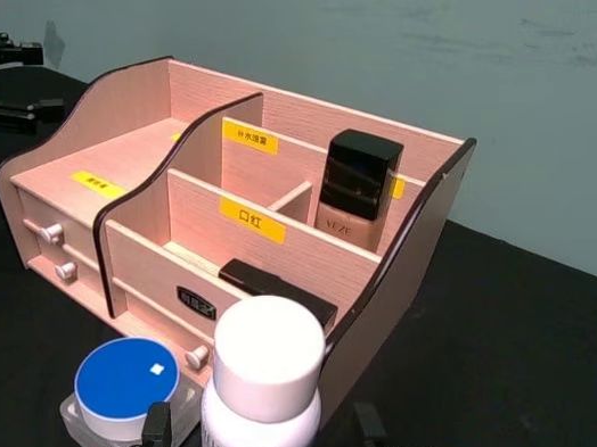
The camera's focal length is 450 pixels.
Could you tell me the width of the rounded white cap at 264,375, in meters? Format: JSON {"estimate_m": 0.034}
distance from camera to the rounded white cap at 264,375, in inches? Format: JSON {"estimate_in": 5.2}
